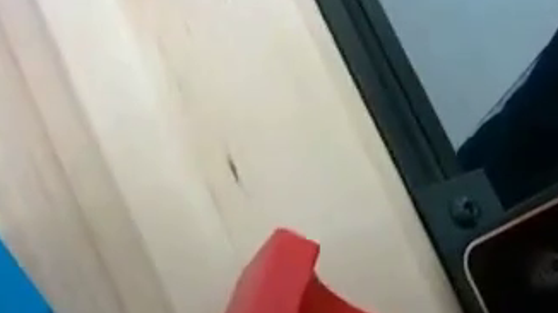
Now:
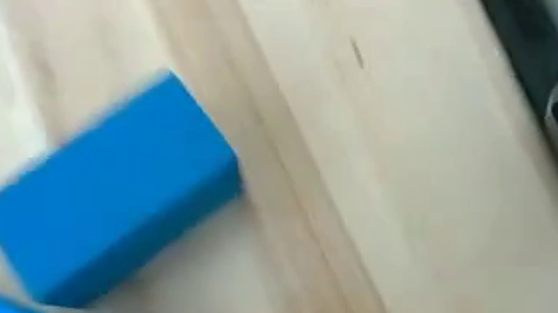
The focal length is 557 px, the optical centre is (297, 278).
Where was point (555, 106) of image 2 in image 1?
[471, 260]
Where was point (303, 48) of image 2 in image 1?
[162, 154]
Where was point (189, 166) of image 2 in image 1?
out of view
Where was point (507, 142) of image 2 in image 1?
[411, 291]
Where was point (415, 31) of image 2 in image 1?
[302, 149]
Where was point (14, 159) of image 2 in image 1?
out of view
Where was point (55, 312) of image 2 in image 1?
out of view
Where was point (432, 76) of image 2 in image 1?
[323, 204]
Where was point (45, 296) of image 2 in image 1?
out of view
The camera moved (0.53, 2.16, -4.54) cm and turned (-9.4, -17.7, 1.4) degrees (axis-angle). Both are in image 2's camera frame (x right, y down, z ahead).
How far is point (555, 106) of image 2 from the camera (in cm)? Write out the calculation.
Match in image 1: (471, 260)
Lens distortion: small
Corrected for the turn = (471, 260) rotated by (9.4, 17.7, -1.4) degrees = (693, 148)
Disparity in x = 693 - 555 = 138 px
Pixels from centre = 693 - 297 = 396 px
Depth = (focal length × move right - pixels from centre × move ahead) / disparity = (557 × 0.53 - 396 × (-4.54)) / 138 = (295.21 - (-1797.84)) / 138 = 2093.05 / 138 = 15.2 cm
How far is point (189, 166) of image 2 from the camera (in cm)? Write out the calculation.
Match in image 1: out of view, so can't triangulate
Estimated depth ≈ 13.6 cm
